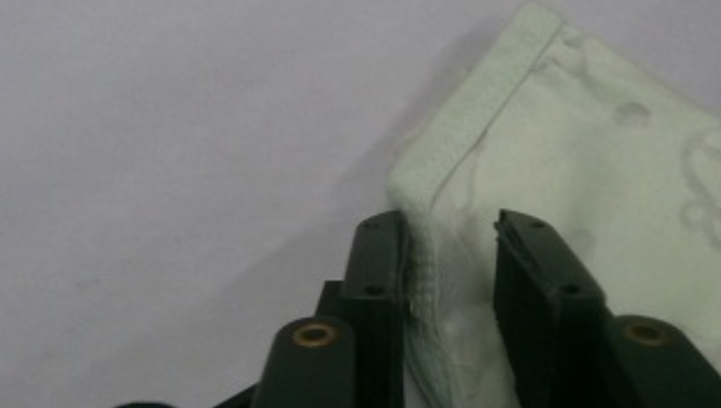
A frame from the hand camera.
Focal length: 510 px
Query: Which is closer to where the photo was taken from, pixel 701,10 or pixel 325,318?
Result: Pixel 325,318.
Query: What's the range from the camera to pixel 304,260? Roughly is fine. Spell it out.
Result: Eleven centimetres.
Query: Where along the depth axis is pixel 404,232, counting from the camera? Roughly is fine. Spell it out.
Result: Nine centimetres.
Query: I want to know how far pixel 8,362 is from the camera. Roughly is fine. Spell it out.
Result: Ten centimetres.
